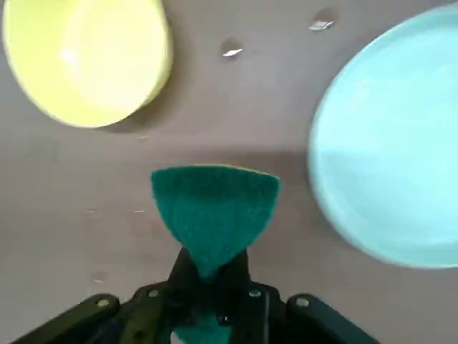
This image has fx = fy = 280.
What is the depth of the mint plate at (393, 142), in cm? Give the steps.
Physical size: about 17.2 cm
Edges: (383, 34), (383, 260)
Size in pixels = 260 - 34 = 226 px
Distance from the camera = focal length * physical size / size in pixels = 280 * 17.2 / 226 = 21.3 cm
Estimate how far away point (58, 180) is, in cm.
26.7
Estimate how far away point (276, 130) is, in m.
0.229
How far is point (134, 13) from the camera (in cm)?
21.7
